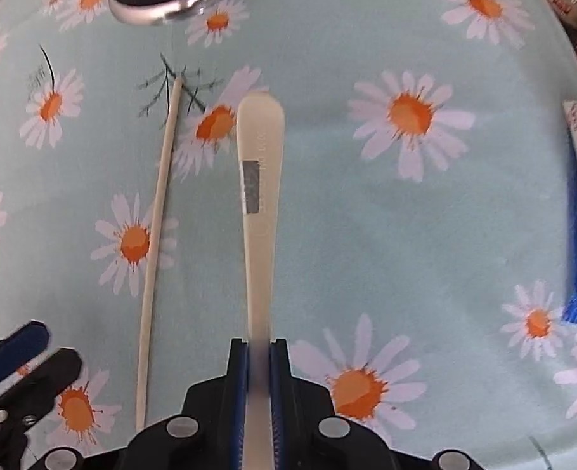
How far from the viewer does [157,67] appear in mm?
224

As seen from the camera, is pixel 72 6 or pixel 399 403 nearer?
pixel 399 403

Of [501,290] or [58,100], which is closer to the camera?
[501,290]

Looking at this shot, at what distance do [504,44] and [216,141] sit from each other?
0.181m

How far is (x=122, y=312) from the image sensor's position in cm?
19.8

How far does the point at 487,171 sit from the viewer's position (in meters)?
0.178

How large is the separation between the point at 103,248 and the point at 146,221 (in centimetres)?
3.2

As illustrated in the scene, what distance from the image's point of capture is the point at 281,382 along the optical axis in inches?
3.73

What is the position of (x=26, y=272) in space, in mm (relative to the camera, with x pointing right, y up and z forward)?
(-172, -23, 215)

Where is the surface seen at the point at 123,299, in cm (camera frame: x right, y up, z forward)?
(-9.0, -3.5, 19.9)

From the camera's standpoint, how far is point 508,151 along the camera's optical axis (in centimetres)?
17.7

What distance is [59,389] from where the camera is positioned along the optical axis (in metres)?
0.147

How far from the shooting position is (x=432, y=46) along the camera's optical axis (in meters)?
0.195

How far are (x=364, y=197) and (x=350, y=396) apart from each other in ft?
0.313

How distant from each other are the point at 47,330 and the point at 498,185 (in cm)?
25.1

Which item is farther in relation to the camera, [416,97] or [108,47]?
[108,47]

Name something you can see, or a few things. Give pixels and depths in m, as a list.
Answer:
- daisy tablecloth (387,243): 0.181 m
- cream plastic spoon (258,192): 0.127 m

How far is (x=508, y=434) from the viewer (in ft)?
0.502
